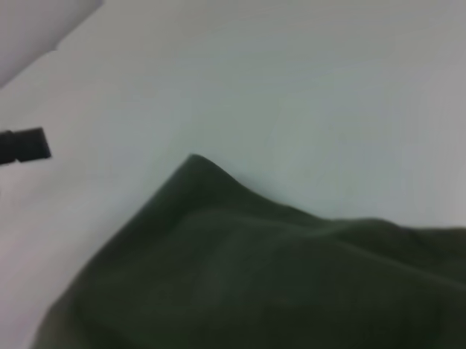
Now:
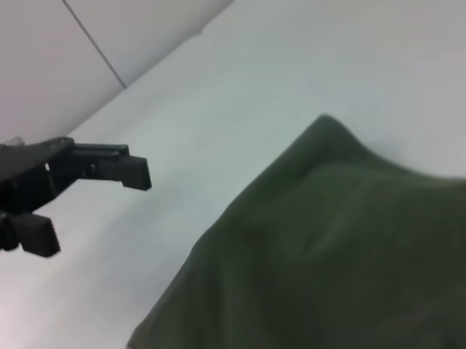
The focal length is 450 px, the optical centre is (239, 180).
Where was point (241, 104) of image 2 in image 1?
[104, 132]
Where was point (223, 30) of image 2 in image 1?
[84, 45]
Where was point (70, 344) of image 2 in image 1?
out of view
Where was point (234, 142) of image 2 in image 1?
[96, 179]
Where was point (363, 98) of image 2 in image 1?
[238, 123]
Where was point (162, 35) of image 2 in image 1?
[12, 51]
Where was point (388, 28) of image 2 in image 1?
[259, 44]
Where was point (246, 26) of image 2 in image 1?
[110, 40]
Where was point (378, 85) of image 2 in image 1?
[252, 108]
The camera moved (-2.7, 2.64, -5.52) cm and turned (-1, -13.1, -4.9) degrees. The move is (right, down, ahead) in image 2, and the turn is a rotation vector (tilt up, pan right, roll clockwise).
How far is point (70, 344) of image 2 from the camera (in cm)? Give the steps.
Same point in image 1: out of view, so can't triangulate
Estimated depth ≈ 37.6 cm
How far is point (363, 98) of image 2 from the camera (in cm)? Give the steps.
Same point in image 1: (238, 123)
Lens distortion: small
Corrected for the turn = (238, 123) rotated by (1, 13.1, 4.9) degrees = (348, 118)
Parallax in y = 118 - 98 = 20 px
Pixels from centre = 118 - 180 = -62 px
Depth = (focal length × move down - pixels from centre × move ahead) / parallax = (450 × 2.64 - (-62) × (-5.52)) / 20 = (1188 - 342.24) / 20 = 845.76 / 20 = 42.3 cm
